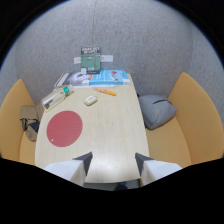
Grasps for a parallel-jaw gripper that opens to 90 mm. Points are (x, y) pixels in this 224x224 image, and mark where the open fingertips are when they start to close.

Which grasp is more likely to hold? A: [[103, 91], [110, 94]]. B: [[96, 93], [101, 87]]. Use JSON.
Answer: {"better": "B", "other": "too_narrow"}

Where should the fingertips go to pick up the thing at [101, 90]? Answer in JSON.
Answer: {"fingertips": [[99, 94], [104, 88]]}

